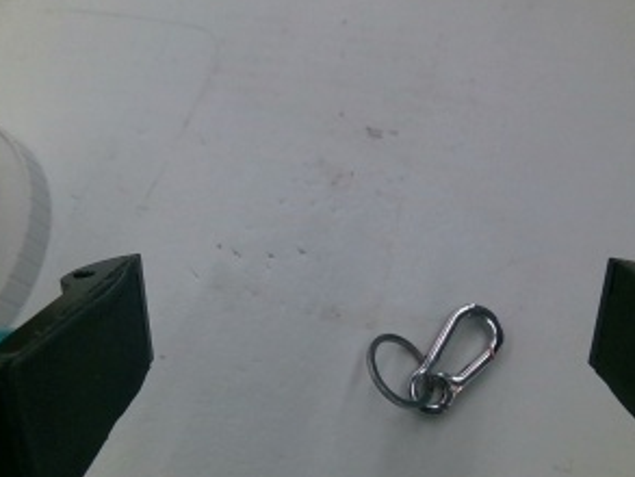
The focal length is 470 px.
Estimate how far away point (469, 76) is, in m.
0.258
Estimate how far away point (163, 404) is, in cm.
18.8
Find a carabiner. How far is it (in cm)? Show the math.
Position in the image: (449, 384)
Edges: (422, 411), (488, 312)
Apparent span = √((488 - 422)² + (411 - 312)²) = 119 px
Actual span ≈ 5.0 cm
Depth = focal length × actual span / apparent span = 470 × 5.0 / 119 = 19.7 cm
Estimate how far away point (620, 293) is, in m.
0.088
